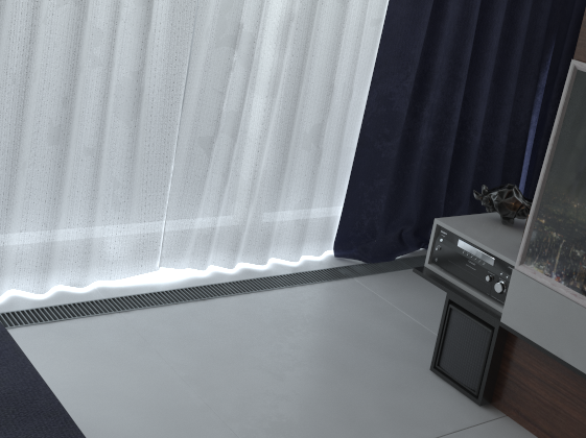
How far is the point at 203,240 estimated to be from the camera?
375cm

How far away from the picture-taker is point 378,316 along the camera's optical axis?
370cm

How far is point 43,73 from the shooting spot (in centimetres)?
313

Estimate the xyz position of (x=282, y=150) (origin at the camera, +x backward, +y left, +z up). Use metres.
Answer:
(-3.79, 0.04, 0.28)

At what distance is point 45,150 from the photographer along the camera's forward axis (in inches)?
127

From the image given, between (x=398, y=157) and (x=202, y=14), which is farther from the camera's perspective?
(x=398, y=157)

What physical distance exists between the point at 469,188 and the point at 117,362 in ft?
6.85

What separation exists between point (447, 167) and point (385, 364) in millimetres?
1303

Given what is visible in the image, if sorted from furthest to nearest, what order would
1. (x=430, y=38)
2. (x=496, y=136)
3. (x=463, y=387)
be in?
1. (x=496, y=136)
2. (x=430, y=38)
3. (x=463, y=387)

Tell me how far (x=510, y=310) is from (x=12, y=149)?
5.65 ft

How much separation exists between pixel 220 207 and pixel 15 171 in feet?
2.81

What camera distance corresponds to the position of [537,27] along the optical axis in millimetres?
4408

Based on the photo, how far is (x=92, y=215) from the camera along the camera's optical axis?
3.39 meters

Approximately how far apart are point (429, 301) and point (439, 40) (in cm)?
115

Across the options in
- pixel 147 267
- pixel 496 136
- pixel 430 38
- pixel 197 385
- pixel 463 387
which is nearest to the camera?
pixel 197 385

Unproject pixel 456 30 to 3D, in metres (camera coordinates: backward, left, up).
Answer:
(-4.10, -0.74, 0.85)

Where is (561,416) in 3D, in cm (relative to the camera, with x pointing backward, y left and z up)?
(-295, -85, -62)

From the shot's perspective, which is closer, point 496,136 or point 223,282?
point 223,282

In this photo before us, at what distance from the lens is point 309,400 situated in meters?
3.03

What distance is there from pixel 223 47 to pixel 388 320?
1.24 m

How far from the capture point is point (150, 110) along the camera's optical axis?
3402mm

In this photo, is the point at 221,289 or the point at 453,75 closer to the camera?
the point at 221,289

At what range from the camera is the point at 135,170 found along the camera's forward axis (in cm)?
341
